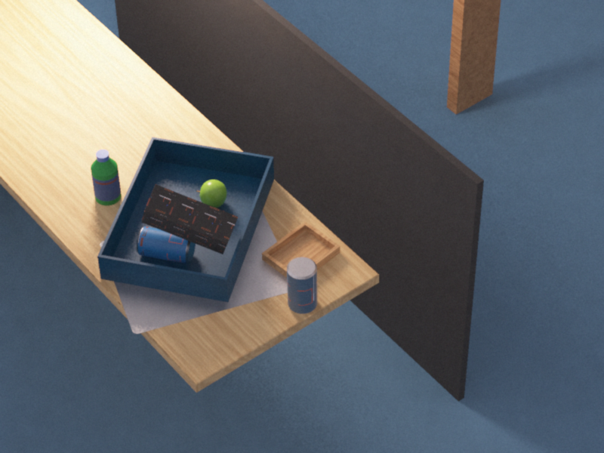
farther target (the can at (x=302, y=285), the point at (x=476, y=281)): point at (x=476, y=281)
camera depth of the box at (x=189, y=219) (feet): 12.2
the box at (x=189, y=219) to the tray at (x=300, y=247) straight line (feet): 0.9
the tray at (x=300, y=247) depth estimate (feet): 12.7
